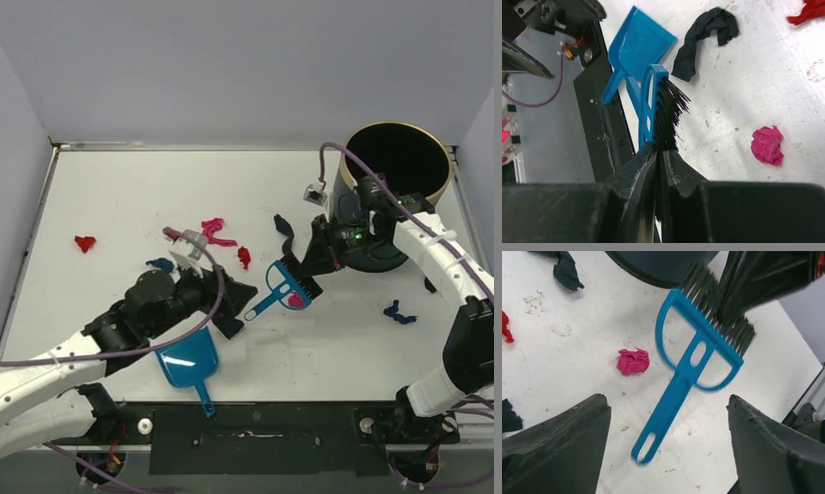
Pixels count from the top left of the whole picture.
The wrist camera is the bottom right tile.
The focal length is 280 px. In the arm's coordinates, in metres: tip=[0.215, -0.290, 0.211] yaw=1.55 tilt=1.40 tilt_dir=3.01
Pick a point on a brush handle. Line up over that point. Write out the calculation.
Brush handle: pixel (663, 416)
Going straight down, the gripper lands at: (576, 456)
Offset right in the image ≈ 0.032 m
Offset up in the image ≈ 0.013 m
Image right, in the arm's axes = (cos(yaw), sin(yaw)) = (cos(1.55), sin(1.55)) = (0.021, 1.000)
Image up, in the arm's axes = (-sin(yaw), cos(yaw)) = (-1.000, 0.021)
Move = offset right × image right + offset up × image up = 0.032 × (0.021, 1.000) + 0.013 × (-1.000, 0.021) = (-0.012, 0.032) m
Goal = tip + move = (0.215, -0.290) + (-0.012, 0.032) = (0.203, -0.258) m
Distance to move = √((-0.012)² + 0.032²) = 0.034 m
Lined up before the move (within 0.02 m)? 0.034 ≥ 0.02, so no
